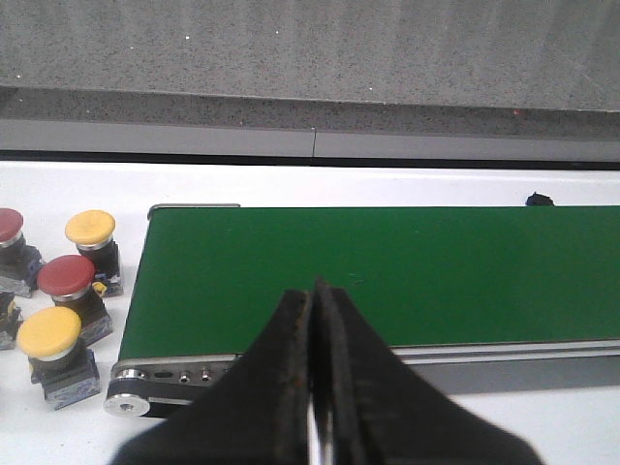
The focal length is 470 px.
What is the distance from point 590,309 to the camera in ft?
1.223

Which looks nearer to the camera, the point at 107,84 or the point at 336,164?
the point at 107,84

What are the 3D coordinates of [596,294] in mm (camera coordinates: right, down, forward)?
(229, 67, 385)

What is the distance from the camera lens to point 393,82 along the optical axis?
58.3 cm

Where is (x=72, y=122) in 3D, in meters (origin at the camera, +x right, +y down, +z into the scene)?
(-0.268, -0.099, 0.539)

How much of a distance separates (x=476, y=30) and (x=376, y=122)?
0.302 metres

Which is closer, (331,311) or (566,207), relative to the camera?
(331,311)

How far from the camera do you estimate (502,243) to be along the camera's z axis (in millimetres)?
421

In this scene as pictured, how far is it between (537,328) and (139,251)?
360 millimetres

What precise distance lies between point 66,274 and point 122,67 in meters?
0.293

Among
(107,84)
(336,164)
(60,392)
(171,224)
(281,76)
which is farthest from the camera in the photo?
(336,164)

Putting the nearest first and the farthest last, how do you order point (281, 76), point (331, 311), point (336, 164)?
1. point (331, 311)
2. point (281, 76)
3. point (336, 164)

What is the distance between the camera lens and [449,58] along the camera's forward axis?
2.129 ft

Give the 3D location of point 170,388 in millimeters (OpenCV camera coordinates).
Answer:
(-89, 113, 304)

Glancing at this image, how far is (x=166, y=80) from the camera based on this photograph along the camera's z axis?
1.756ft

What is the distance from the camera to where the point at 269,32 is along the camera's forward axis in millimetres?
665

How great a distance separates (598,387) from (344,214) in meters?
0.256

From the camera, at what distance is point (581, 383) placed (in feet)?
1.314

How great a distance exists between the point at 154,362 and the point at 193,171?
0.992 ft

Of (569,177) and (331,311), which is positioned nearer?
(331,311)

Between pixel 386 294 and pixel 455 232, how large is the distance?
0.104 m

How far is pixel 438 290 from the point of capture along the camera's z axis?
0.376m

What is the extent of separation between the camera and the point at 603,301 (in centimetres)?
37.9
